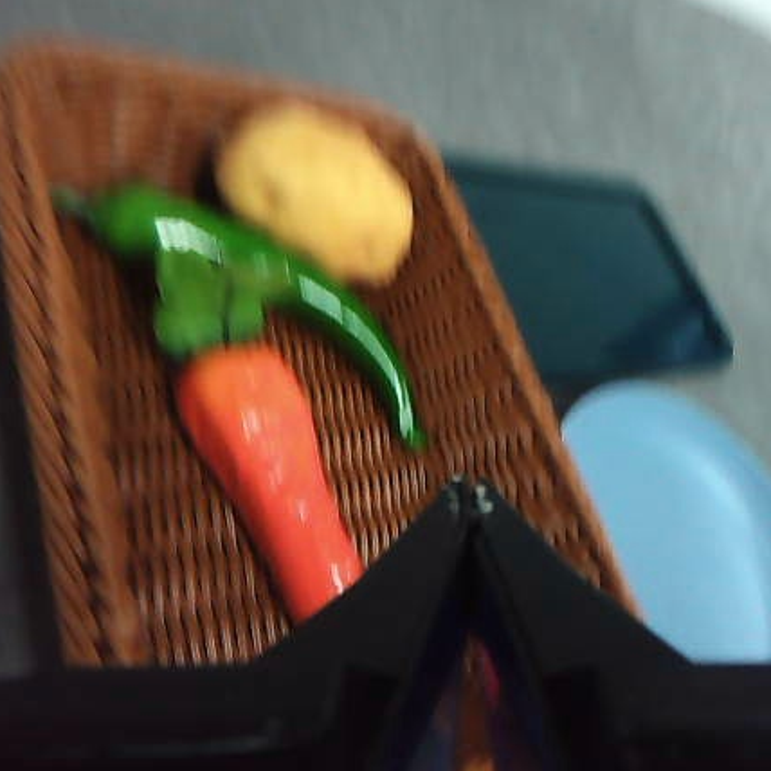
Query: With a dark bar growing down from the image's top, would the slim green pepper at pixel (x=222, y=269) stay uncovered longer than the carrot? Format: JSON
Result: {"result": "no"}
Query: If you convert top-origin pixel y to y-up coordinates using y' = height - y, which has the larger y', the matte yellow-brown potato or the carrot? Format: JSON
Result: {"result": "the matte yellow-brown potato"}
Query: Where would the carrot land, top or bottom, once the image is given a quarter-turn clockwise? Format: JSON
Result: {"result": "top"}
